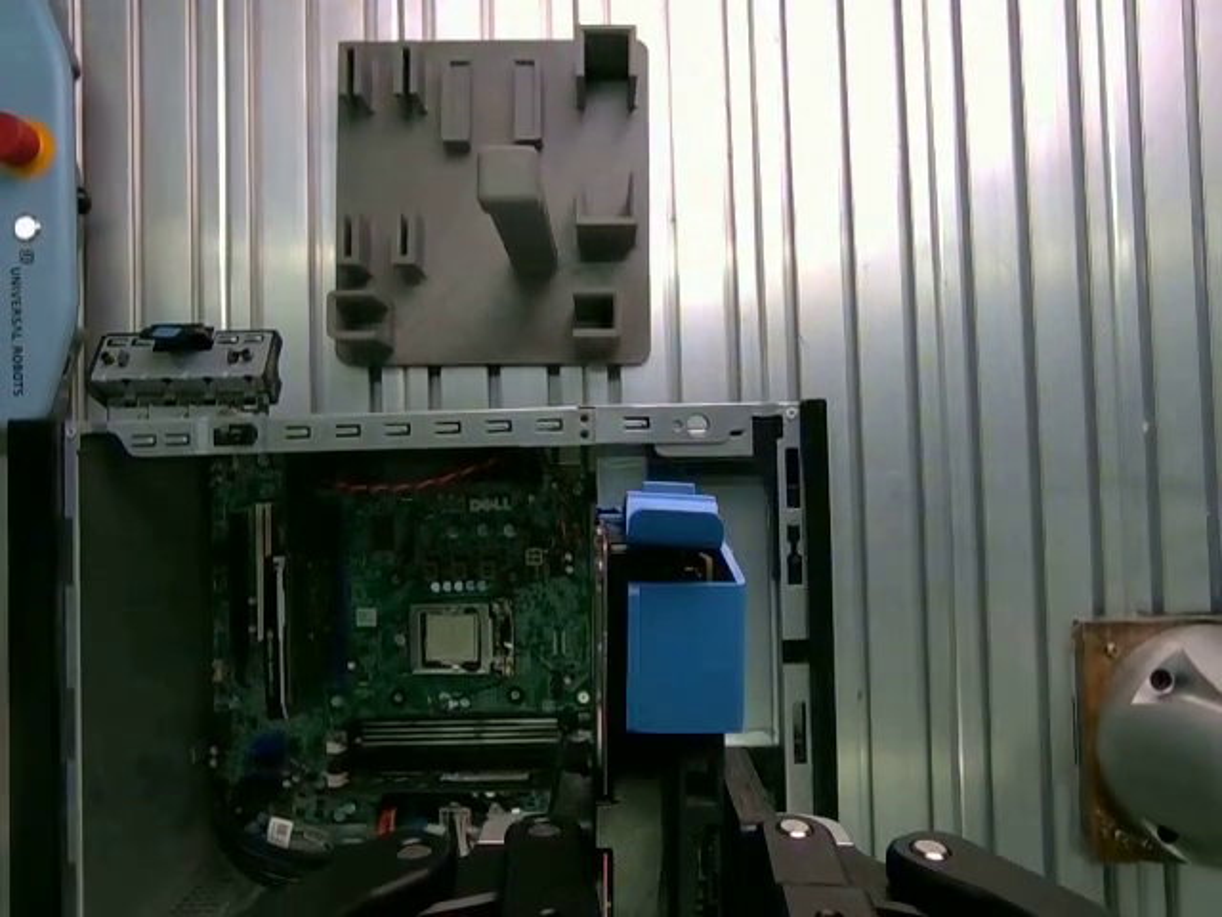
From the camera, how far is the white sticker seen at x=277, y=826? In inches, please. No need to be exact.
16in
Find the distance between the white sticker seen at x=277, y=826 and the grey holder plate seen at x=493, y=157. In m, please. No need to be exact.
0.37m
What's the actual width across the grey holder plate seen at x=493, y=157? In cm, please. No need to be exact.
20cm
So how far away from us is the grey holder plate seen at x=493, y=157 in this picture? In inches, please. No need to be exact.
14in
